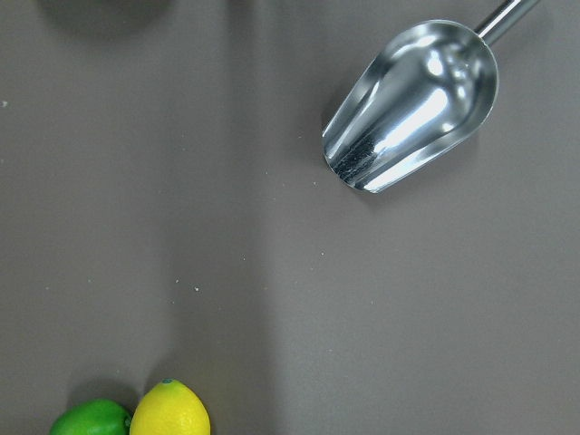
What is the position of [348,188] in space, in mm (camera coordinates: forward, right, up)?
(367, 50, 25)

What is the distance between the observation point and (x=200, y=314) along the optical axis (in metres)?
0.379

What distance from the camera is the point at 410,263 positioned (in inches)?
14.40

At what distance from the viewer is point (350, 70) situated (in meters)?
0.365

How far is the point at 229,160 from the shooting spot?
14.68 inches

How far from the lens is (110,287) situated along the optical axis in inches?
15.08

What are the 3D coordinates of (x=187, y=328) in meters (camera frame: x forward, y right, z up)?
(0.380, -0.094, -0.102)

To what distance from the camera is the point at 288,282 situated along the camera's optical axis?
373mm

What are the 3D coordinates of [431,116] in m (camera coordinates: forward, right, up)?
(0.339, 0.114, 0.081)

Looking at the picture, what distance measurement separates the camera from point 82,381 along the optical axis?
38.7cm

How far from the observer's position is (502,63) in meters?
0.357

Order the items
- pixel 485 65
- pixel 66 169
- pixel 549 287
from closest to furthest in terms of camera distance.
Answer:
pixel 485 65, pixel 549 287, pixel 66 169

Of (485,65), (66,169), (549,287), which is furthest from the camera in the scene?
(66,169)

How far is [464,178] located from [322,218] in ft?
0.416

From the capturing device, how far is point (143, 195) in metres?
0.379

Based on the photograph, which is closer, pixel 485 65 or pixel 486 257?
pixel 485 65

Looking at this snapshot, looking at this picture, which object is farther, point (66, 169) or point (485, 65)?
point (66, 169)

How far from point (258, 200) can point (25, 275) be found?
22.8 cm

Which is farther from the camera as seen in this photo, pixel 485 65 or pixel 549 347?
pixel 549 347

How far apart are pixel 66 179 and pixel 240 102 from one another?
0.572 ft

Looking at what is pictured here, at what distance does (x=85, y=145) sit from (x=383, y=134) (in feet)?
0.870

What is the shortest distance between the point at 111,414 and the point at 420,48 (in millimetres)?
397

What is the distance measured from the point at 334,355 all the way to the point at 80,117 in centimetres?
31.4
